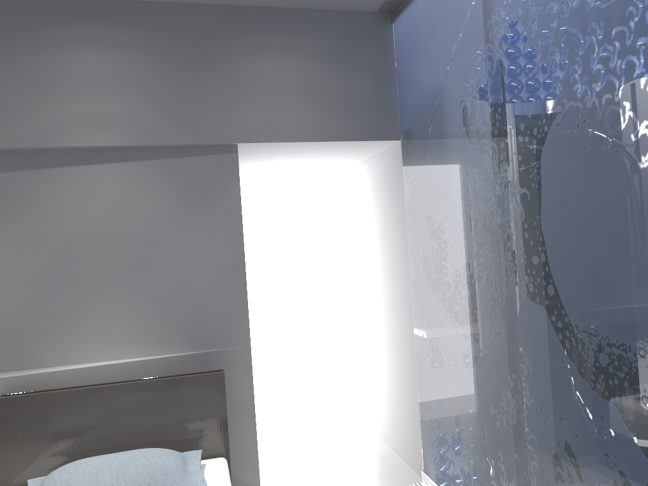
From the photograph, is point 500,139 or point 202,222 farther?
point 202,222

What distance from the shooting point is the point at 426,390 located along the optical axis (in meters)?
3.13

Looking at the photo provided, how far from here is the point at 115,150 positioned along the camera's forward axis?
2.91 metres

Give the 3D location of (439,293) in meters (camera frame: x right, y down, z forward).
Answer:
(0.59, 0.26, 2.87)

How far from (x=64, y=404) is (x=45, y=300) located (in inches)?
21.2

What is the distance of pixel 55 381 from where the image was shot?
2.72 m

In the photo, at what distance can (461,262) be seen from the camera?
2.62 metres

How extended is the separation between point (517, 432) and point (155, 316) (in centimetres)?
184

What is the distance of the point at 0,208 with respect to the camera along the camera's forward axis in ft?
9.13

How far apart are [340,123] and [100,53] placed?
1.30 meters

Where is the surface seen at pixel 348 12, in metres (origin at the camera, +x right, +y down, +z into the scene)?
(0.14, -1.32, 3.21)

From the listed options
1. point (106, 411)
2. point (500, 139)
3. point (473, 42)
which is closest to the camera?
point (500, 139)

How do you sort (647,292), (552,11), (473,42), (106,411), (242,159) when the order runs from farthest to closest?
(242,159) → (106,411) → (473,42) → (552,11) → (647,292)

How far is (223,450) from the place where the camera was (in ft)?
9.10

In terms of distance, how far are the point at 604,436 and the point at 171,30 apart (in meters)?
2.68

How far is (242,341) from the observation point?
9.98ft

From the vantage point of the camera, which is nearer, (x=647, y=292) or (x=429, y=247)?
(x=647, y=292)

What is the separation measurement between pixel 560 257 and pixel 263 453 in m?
2.76

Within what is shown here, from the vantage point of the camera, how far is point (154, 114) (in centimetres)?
292

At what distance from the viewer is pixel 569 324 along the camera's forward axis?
1.85m

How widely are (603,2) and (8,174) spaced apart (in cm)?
267

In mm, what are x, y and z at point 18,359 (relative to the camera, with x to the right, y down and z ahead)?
(-1516, 577, 2787)

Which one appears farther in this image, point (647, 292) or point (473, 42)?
point (473, 42)
